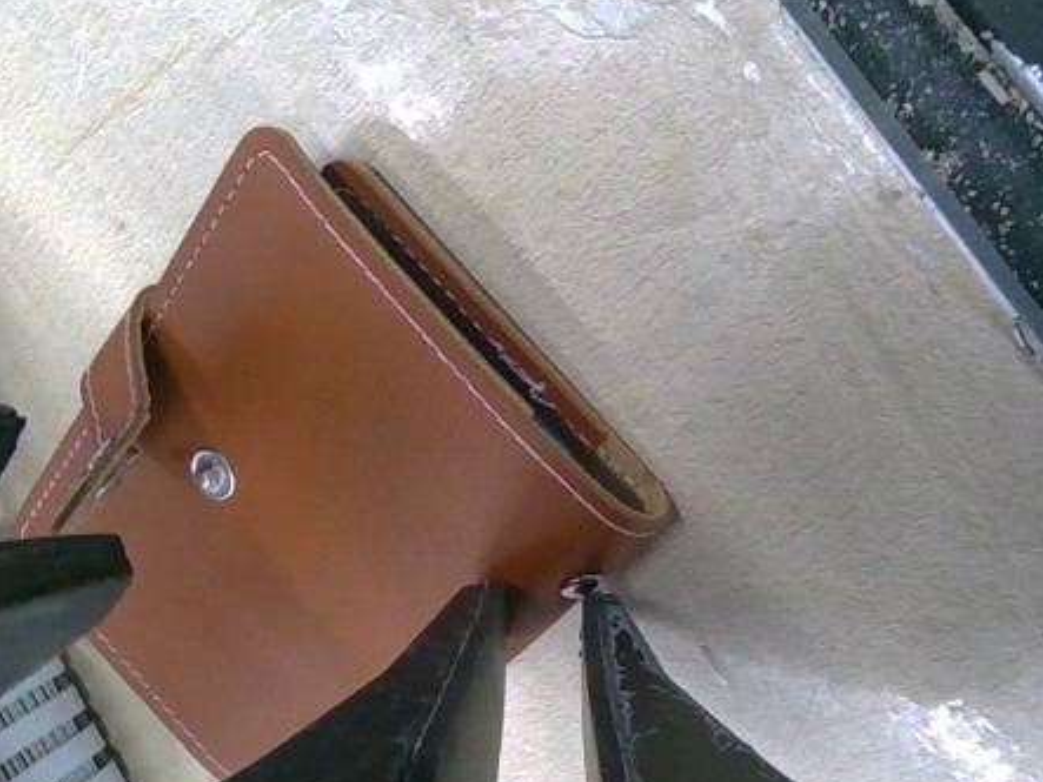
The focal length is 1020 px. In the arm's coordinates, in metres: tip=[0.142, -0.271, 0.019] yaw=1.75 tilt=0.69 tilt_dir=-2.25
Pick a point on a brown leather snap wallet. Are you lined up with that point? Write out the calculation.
Brown leather snap wallet: at (340, 455)
Going straight down, the gripper lands at: (543, 610)
Error right in the image ≈ -0.031 m
Error up in the image ≈ 0.021 m
Image right, in the arm's axes = (cos(yaw), sin(yaw)) = (cos(1.75), sin(1.75)) = (-0.178, 0.984)
Image up, in the arm's axes = (-sin(yaw), cos(yaw)) = (-0.984, -0.178)
Move = error right × image right + error up × image up = -0.031 × (-0.178, 0.984) + 0.021 × (-0.984, -0.178) = (-0.015, -0.034) m
New position = tip + move = (0.142, -0.271) + (-0.015, -0.034) = (0.127, -0.305) m
Distance to move = √((-0.015)² + (-0.034)²) = 0.037 m
Lined up (within 0.02 m)? 0.037 ≥ 0.02, so no
